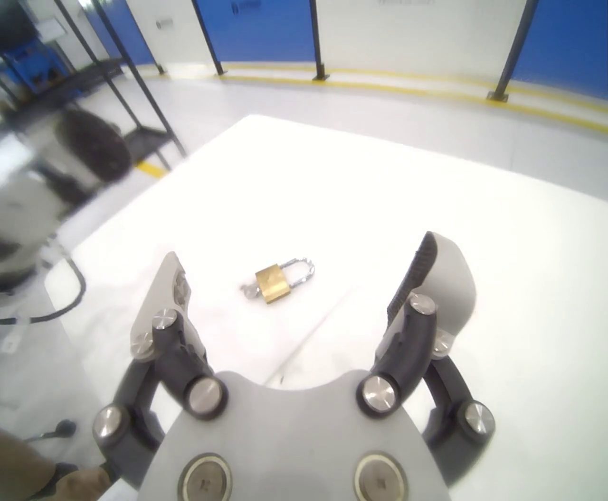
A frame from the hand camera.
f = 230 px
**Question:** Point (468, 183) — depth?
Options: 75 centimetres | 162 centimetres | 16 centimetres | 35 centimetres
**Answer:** 35 centimetres

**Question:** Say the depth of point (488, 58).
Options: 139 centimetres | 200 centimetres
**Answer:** 139 centimetres

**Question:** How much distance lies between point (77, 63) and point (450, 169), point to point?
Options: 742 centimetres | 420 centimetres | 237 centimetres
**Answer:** 420 centimetres

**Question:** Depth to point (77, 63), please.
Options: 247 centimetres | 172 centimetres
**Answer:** 247 centimetres

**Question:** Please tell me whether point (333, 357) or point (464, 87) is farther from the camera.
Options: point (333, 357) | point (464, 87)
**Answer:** point (464, 87)

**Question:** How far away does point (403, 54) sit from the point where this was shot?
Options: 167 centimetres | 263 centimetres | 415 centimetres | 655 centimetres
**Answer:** 167 centimetres

